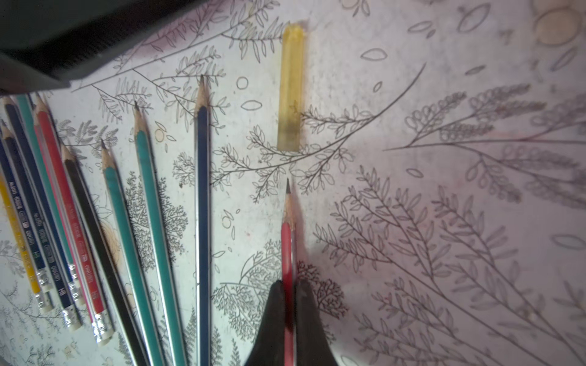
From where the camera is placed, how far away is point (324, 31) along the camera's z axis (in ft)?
0.280

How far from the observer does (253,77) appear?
9.8cm

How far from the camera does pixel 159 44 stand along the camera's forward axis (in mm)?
117

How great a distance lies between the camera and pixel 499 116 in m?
0.069

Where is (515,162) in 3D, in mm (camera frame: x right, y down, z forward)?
(76, -5, 69)

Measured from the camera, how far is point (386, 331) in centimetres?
8.7

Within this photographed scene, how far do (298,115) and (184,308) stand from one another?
12.9 centimetres

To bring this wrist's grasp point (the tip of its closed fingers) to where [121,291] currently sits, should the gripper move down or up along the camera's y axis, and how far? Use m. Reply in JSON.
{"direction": "down", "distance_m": 0.024}

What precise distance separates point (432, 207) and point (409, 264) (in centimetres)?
2.3

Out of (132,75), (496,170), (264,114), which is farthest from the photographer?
(132,75)

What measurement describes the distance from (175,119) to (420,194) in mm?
127

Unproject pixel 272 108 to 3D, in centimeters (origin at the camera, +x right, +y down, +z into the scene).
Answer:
(-0.8, -3.1, 9.6)

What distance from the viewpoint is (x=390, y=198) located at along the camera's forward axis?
8.2 centimetres

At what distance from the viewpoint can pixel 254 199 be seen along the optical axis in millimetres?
104

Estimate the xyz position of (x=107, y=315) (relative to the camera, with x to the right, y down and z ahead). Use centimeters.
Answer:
(-13.9, 9.7, 15.7)

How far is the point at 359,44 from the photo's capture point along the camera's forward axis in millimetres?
81

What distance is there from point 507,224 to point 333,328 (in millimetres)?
78

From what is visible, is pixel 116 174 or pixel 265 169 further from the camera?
pixel 116 174

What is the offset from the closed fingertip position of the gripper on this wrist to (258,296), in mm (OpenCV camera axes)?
(-17, 7, 13)

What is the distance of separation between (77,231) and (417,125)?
23.0 cm

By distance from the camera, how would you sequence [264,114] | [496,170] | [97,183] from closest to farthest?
[496,170] < [264,114] < [97,183]

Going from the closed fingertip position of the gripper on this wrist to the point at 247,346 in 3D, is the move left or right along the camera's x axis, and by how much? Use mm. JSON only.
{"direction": "left", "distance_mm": 24}

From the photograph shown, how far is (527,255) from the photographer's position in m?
0.069

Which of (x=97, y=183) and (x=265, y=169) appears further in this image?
(x=97, y=183)

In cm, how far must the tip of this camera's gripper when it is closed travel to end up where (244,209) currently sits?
4.5

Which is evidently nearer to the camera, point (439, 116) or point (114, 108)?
point (439, 116)

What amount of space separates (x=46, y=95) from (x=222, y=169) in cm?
17.5
